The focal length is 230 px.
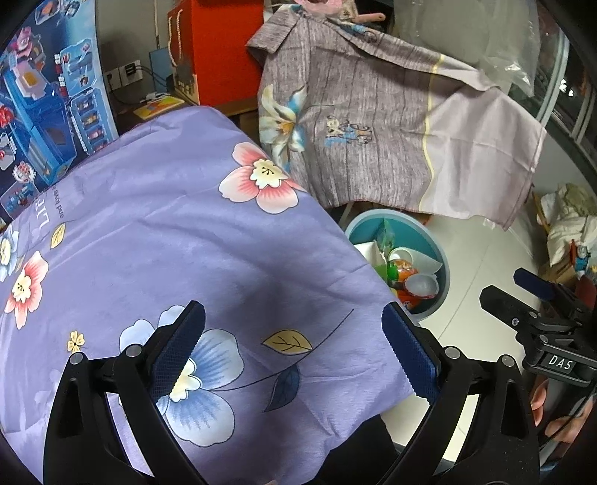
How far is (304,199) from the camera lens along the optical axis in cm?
33.6

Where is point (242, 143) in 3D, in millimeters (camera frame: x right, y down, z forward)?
(-87, -177, 376)

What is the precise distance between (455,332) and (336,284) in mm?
823

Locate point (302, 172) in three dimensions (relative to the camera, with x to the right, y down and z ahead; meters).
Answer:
(0.031, -0.197, 0.626)

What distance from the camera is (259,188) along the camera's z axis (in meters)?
0.345

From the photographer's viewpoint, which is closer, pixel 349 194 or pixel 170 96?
pixel 349 194

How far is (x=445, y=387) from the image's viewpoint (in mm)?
48

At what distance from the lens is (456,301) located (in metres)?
0.796

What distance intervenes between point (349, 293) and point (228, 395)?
17.7 cm

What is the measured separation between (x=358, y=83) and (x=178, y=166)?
533 mm

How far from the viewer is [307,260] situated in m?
0.283

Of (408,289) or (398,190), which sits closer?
(408,289)

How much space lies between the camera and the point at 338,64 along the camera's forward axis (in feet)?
1.551

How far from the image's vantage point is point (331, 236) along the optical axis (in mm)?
306

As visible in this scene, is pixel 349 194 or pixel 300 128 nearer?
pixel 349 194

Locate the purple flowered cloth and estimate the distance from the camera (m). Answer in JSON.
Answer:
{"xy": [179, 261], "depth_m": 0.271}

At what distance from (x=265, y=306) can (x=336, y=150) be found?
40.4 centimetres

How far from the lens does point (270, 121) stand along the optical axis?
528 mm
